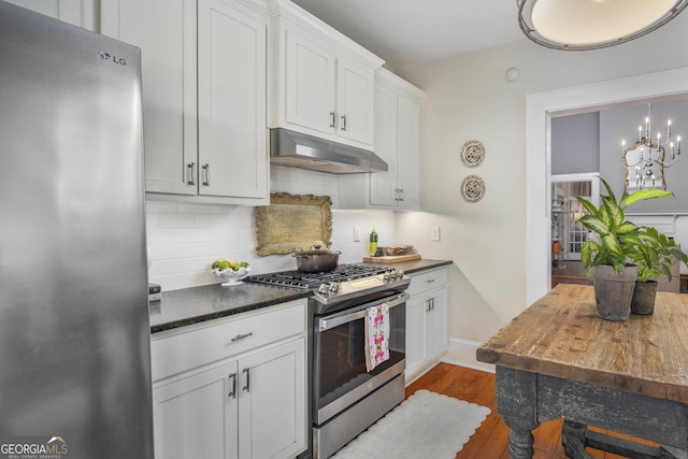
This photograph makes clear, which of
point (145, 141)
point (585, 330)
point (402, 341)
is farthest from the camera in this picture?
point (402, 341)

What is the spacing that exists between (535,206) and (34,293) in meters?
3.24

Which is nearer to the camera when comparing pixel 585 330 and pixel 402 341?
pixel 585 330

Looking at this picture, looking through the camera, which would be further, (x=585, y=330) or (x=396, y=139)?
(x=396, y=139)

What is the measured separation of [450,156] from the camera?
12.0 feet

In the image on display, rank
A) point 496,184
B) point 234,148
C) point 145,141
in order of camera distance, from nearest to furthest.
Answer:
1. point 145,141
2. point 234,148
3. point 496,184

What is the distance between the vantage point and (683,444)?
103 cm

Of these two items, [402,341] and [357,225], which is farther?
[357,225]

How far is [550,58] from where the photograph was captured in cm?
315

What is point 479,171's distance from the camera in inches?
138

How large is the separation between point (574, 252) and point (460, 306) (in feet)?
15.1

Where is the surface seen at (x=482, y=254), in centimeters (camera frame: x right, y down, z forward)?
(123, 22, 351)

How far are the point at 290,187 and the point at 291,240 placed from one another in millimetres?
383

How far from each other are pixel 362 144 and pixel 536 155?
1.45m

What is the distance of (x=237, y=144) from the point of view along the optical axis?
2061mm

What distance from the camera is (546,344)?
4.17 ft

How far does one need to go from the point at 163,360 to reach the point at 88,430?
397 mm

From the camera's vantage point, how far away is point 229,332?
5.53ft

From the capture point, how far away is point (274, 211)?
105 inches

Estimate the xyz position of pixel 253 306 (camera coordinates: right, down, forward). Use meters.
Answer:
(-0.41, 0.35, 1.77)

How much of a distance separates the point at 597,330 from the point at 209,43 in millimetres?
2098

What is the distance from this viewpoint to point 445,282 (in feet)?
11.8

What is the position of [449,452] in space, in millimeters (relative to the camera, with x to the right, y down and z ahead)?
(606, 1273, 2244)
